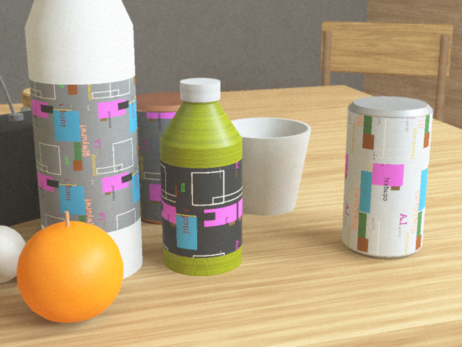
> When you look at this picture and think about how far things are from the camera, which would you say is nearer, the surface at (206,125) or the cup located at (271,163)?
surface at (206,125)
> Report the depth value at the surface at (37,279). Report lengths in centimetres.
44.7
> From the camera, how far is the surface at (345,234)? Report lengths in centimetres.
59.1
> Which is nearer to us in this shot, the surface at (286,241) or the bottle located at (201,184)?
bottle located at (201,184)
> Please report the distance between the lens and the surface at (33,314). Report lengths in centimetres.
48.9
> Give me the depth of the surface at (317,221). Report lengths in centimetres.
65.9
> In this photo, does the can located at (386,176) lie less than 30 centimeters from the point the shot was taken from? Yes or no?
No
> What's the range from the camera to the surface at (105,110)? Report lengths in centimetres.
50.0
